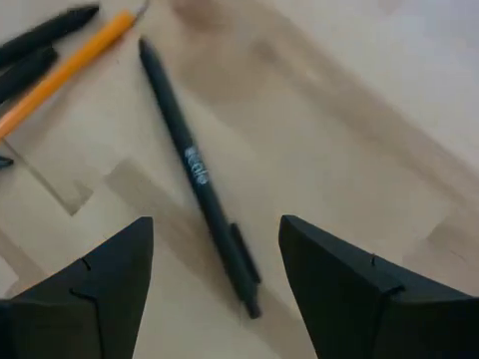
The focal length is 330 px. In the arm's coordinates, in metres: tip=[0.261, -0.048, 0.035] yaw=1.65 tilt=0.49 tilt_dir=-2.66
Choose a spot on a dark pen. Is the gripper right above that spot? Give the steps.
Dark pen: pixel (238, 260)
Where the gripper would land: (236, 226)
Gap right in the image ≈ 0.001 m
Gap up in the image ≈ -0.016 m
Image right, in the arm's axes = (cos(yaw), sin(yaw)) = (cos(1.65), sin(1.65)) = (-0.079, 0.997)
Image up, in the arm's axes = (-sin(yaw), cos(yaw)) = (-0.997, -0.079)
Move = gap right · image right + gap up · image up = 0.001 · (-0.079, 0.997) + (-0.016) · (-0.997, -0.079) = (0.016, 0.002) m
Goal = tip + move = (0.261, -0.048) + (0.016, 0.002) = (0.277, -0.046) m
Length of the move = √(0.016² + 0.002²) = 0.016 m
Lined up (within 0.02 m)? 0.016 < 0.02, so yes
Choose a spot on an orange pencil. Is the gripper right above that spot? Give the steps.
Orange pencil: pixel (122, 23)
Where the gripper would land: (236, 226)
Gap right in the image ≈ -0.057 m
Gap up in the image ≈ 0.104 m
Image right, in the arm's axes = (cos(yaw), sin(yaw)) = (cos(1.65), sin(1.65)) = (-0.079, 0.997)
Image up, in the arm's axes = (-sin(yaw), cos(yaw)) = (-0.997, -0.079)
Move = gap right · image right + gap up · image up = -0.057 · (-0.079, 0.997) + 0.104 · (-0.997, -0.079) = (-0.099, -0.065) m
Goal = tip + move = (0.261, -0.048) + (-0.099, -0.065) = (0.162, -0.113) m
Length of the move = √((-0.099)² + (-0.065)²) = 0.118 m
Lined up (within 0.02 m)? 0.118 ≥ 0.02, so no
